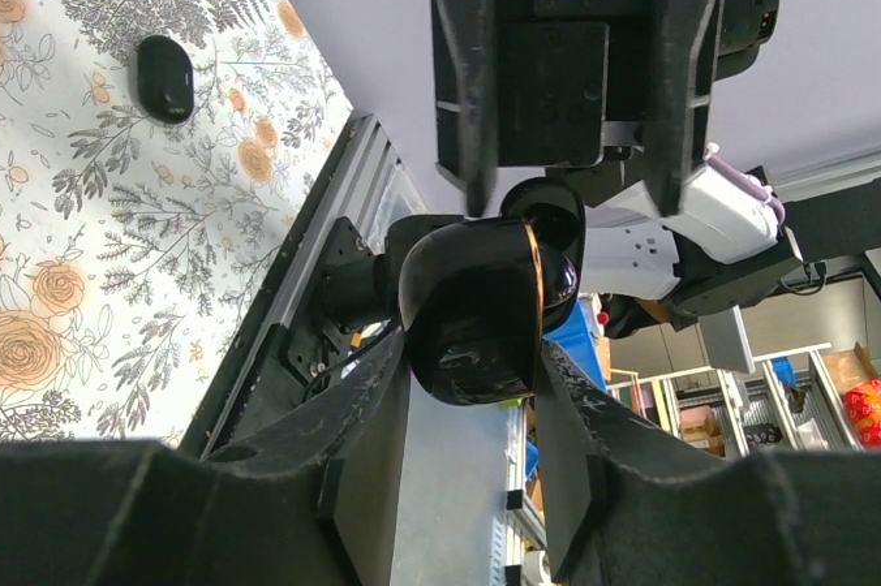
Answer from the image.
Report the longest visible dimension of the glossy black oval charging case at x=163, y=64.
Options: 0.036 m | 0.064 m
0.064 m
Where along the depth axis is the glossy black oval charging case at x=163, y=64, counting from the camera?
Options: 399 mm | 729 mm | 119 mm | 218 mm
399 mm
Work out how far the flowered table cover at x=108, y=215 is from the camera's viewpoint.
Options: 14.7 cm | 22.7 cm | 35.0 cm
35.0 cm
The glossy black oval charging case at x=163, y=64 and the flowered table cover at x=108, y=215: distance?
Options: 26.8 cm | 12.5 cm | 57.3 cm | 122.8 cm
12.5 cm
